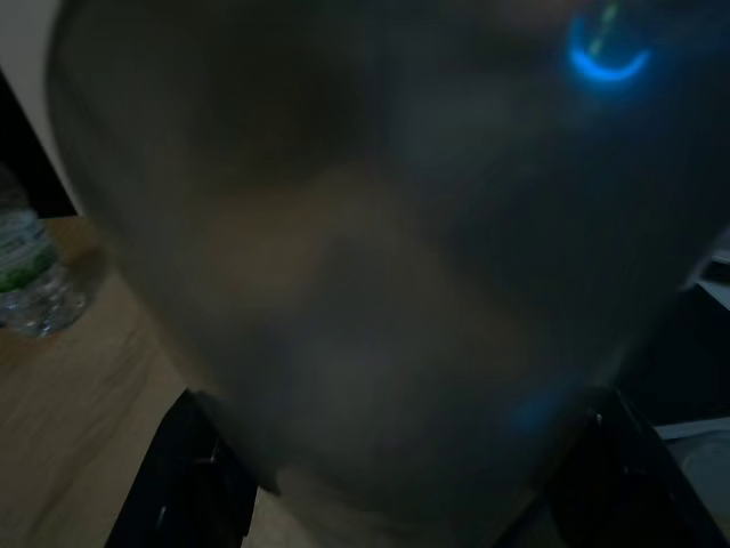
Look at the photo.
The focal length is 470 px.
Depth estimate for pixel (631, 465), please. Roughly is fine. 67 mm
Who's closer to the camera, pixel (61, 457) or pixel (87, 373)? Pixel (61, 457)
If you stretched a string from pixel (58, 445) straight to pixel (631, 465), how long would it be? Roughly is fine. 346 mm
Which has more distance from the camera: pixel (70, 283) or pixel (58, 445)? Pixel (70, 283)
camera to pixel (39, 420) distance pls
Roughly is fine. 317 mm
